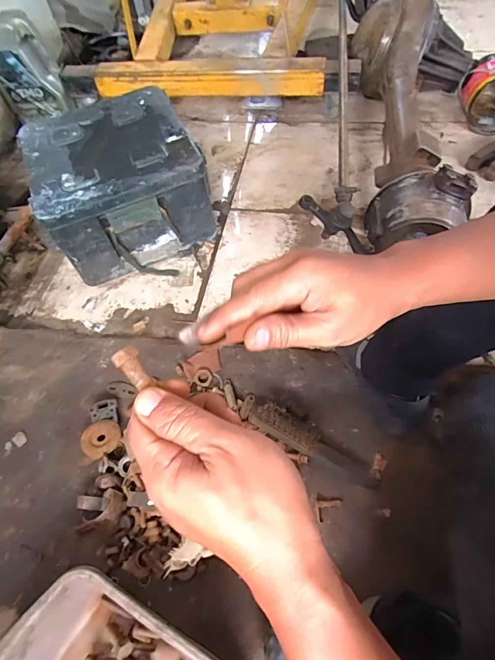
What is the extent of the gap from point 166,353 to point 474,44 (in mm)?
1327

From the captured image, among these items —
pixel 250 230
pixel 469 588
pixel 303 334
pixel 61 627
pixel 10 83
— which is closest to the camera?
pixel 303 334

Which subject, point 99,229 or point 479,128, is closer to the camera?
point 99,229

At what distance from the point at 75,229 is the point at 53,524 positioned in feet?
1.818

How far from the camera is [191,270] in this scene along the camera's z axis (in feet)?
3.085

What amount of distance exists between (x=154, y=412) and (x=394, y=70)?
1086 millimetres

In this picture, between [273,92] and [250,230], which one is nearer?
[250,230]

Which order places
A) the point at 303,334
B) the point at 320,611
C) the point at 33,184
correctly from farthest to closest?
the point at 33,184 → the point at 303,334 → the point at 320,611

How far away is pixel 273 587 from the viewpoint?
0.180 meters

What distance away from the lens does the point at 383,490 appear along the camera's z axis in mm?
640

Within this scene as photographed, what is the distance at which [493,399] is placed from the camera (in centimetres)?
59.0

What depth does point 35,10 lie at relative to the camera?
119.7 centimetres

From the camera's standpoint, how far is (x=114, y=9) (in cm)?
148.9

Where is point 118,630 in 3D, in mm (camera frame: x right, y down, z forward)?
(-189, 440, 567)

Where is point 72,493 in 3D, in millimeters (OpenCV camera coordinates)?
(-310, 290, 686)

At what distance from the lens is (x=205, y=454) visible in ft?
0.635

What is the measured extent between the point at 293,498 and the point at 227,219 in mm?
916

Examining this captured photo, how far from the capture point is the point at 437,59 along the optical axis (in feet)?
3.359

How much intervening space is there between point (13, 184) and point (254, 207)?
744mm

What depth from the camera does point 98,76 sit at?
1.103 meters

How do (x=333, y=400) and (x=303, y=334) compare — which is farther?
(x=333, y=400)

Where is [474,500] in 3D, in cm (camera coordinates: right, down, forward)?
(28.8, 21.7, 49.2)

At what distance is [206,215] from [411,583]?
0.804 metres
